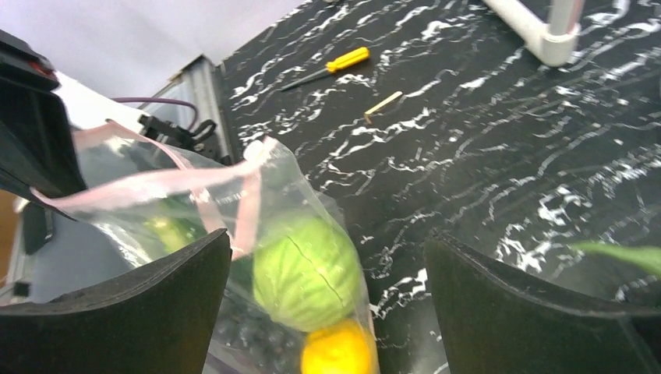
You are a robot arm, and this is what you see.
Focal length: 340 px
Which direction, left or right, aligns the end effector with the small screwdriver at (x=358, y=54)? From what I can see, right.
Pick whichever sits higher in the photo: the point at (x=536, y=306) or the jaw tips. The jaw tips are higher in the photo.
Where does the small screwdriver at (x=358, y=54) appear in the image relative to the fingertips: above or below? In the image, the small screwdriver at (x=358, y=54) is above the fingertips.
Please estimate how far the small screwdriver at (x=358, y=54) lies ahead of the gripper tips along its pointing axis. It's 42 centimetres.
